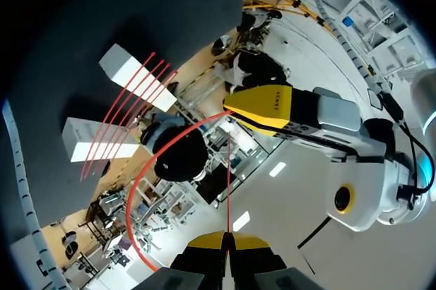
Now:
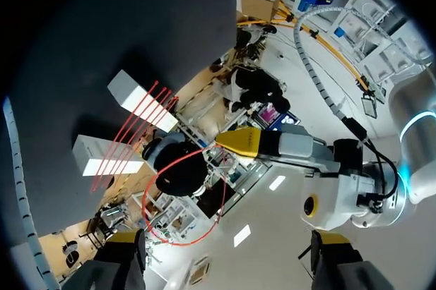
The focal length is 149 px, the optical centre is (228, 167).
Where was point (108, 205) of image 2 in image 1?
[107, 193]
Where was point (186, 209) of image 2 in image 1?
[186, 194]
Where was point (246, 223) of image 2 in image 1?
[246, 209]
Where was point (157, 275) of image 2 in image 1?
[157, 262]
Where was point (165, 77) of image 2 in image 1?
[164, 52]
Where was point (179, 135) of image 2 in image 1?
[178, 119]
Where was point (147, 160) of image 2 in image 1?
[145, 145]
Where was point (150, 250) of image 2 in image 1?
[149, 236]
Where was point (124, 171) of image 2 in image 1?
[118, 154]
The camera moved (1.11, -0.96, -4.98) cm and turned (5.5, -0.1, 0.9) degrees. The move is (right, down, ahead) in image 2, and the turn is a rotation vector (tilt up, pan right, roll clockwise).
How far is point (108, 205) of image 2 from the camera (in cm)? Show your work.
In image 1: (107, 193)
Lens distortion: too large to triangulate
Estimated depth ~ 195.8 cm
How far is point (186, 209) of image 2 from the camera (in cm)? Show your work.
In image 1: (186, 194)
Lens distortion: small
Without the rotation = (186, 194) rotated by (-5.5, 0.1, -0.9) degrees = (186, 210)
Shift in y = 210 - 209 = 1 px, too small to triangulate
Estimated depth ~ 450.2 cm
